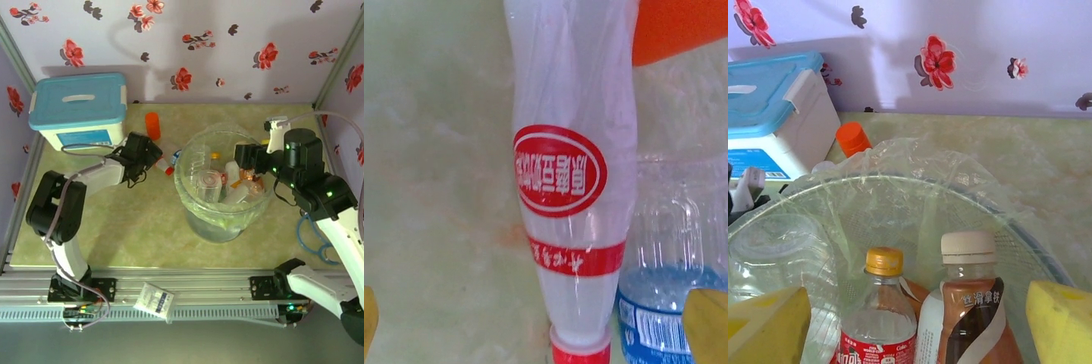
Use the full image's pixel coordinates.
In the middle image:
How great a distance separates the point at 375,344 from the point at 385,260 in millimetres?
34

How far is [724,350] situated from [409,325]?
118 millimetres

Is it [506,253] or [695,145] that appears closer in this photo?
[506,253]

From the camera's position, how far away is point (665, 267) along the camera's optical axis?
17.4 centimetres

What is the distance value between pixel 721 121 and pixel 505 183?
0.660 feet

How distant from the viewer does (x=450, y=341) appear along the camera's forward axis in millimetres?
145

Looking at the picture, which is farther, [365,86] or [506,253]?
[506,253]

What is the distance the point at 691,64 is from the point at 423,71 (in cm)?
19.7

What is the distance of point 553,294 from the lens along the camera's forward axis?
0.473 ft

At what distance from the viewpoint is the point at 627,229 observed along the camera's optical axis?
5.67 inches

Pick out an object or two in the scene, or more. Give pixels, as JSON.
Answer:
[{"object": "clear plastic bottle", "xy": [571, 175]}]

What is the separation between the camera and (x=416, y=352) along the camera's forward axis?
13.7 cm

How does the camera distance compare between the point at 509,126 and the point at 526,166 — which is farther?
the point at 509,126

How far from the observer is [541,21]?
11.8 cm

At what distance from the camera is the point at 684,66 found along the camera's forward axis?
0.784 feet

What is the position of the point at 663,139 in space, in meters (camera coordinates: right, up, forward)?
(0.080, 0.029, 0.227)

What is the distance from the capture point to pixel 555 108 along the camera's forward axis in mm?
122

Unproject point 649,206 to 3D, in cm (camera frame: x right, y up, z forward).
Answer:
(5.6, -1.3, 18.0)
